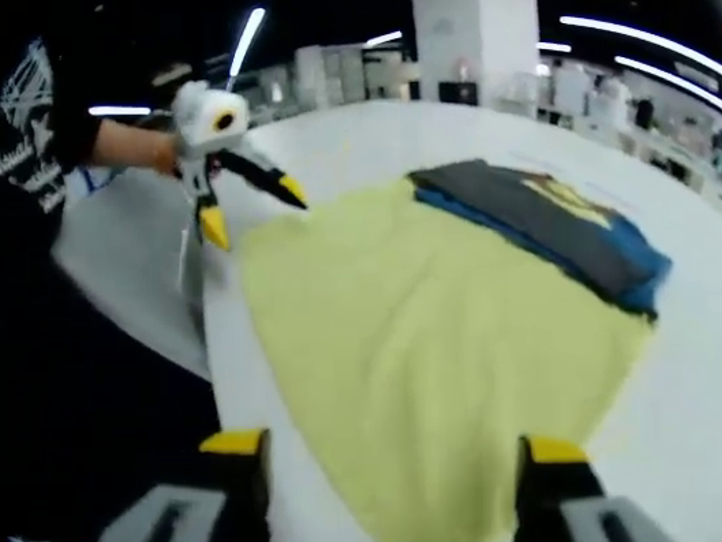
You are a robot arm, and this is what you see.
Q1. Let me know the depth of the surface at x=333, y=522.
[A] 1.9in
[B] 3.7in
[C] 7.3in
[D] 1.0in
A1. [B]

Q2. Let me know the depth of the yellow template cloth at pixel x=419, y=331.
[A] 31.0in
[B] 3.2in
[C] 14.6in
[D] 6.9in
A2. [D]

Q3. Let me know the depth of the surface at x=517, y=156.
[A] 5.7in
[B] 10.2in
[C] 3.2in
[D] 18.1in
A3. [D]

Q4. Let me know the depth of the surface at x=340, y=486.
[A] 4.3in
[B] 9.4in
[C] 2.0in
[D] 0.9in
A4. [A]

